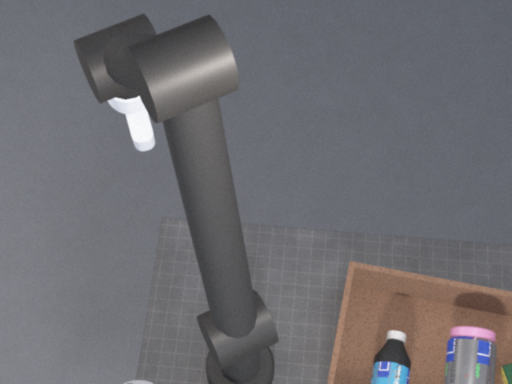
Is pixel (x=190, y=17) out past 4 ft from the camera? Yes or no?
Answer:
yes
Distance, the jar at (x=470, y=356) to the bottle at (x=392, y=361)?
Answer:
0.4 ft
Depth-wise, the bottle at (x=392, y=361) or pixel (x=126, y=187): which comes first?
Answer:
the bottle at (x=392, y=361)
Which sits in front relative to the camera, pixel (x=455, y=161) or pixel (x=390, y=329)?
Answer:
pixel (x=390, y=329)
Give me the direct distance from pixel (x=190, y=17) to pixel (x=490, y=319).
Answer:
4.6 ft
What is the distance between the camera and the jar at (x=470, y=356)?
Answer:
4.5 ft
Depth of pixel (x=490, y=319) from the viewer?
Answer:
4.9 ft
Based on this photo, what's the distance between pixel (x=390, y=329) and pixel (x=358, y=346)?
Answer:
0.2 ft
